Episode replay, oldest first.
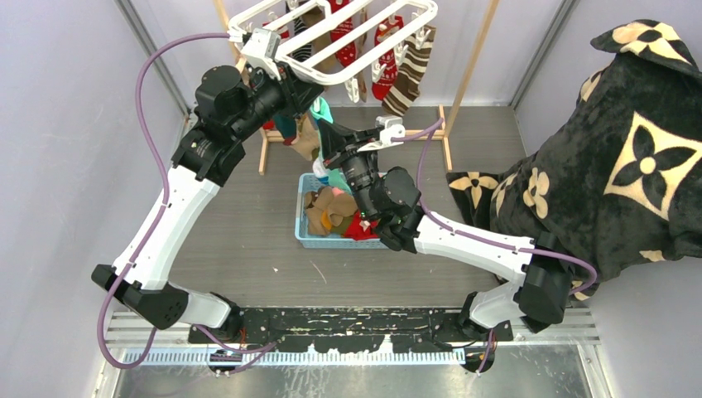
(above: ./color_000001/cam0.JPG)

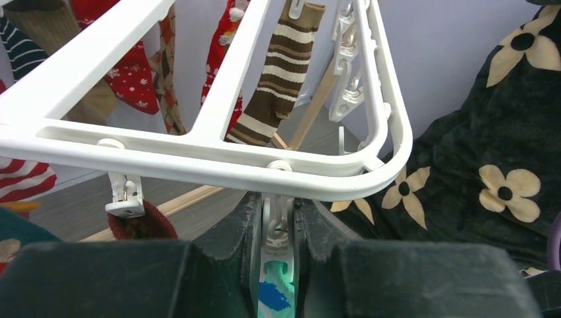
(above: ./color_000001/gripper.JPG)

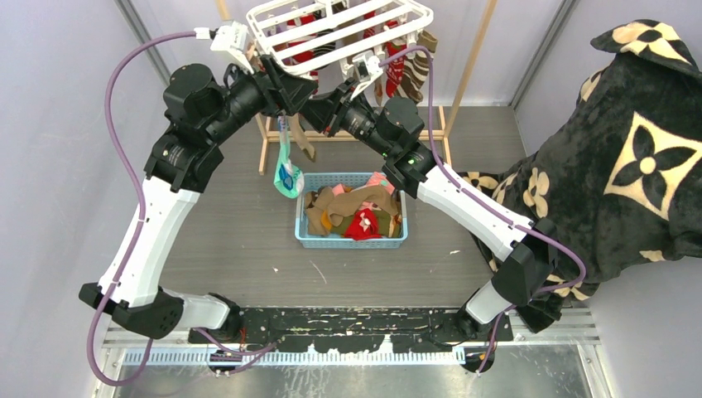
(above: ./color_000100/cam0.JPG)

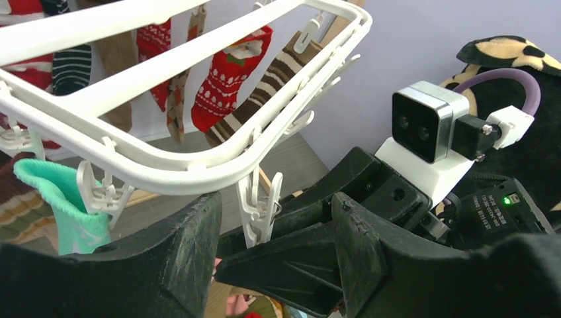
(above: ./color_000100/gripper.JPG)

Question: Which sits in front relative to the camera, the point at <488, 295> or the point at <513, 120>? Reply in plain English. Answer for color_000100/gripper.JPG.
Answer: The point at <488, 295> is closest.

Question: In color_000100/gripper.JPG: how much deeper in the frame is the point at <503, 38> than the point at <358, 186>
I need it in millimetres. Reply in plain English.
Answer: Depth difference is 308 millimeters.

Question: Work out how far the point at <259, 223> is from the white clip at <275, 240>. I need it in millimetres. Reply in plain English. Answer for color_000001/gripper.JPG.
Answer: The distance is about 22 millimeters.

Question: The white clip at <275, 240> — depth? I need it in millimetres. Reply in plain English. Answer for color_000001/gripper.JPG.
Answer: Roughly 131 millimeters.

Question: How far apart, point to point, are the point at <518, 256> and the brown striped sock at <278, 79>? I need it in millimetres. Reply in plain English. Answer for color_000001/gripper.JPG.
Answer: Looks like 536 millimeters.

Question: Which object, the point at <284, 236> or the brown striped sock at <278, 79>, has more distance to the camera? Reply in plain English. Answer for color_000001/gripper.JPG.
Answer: That would be the brown striped sock at <278, 79>.

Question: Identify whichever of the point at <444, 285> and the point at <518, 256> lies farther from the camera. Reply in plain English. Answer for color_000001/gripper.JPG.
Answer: The point at <518, 256> is further.

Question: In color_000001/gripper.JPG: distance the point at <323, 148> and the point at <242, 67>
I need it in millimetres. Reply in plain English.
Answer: That's roughly 686 millimeters.

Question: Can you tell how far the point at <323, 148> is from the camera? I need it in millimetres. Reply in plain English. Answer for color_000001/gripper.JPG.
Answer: The point at <323, 148> sits about 842 millimeters away.

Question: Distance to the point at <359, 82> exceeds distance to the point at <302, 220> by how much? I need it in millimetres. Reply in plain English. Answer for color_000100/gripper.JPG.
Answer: Roughly 639 millimeters.

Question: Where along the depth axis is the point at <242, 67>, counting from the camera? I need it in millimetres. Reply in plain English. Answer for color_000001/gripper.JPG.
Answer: Close to 172 millimeters.

